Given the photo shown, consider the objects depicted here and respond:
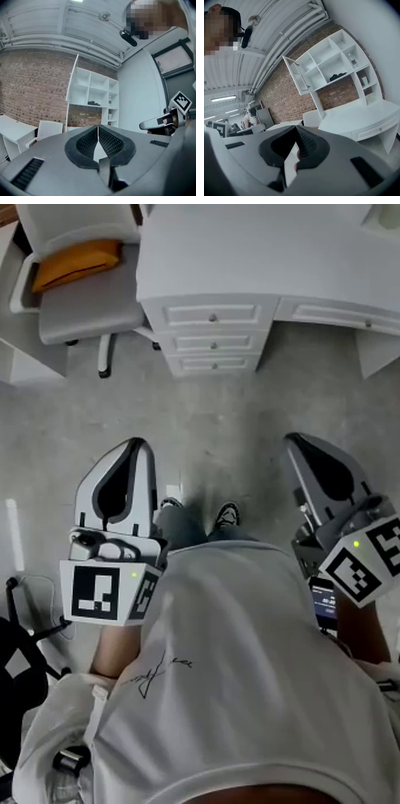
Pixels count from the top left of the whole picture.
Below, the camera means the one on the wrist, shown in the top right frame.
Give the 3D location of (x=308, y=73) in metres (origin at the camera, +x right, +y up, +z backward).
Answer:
(0.122, 0.425, -0.974)

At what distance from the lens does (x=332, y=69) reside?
912 mm

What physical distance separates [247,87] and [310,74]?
9.809 feet

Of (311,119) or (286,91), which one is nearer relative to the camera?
(311,119)

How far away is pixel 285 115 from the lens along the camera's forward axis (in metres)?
1.79

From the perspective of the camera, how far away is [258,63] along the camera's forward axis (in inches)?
57.51

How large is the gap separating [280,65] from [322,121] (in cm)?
182.2

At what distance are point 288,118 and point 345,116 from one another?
1.51 m

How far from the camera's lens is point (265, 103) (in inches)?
92.49

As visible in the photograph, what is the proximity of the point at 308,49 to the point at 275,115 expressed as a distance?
2366mm

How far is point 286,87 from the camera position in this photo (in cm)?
157.6

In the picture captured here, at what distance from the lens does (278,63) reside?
157.1 centimetres

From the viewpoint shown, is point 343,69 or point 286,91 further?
point 286,91

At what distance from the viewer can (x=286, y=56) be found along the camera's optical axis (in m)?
1.40

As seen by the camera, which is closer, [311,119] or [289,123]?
[311,119]

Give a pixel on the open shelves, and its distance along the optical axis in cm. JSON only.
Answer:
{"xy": [336, 65], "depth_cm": 86.2}

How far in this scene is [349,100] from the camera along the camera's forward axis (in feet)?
3.04

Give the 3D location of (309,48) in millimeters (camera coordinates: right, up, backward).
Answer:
(194, 1113, -1074)
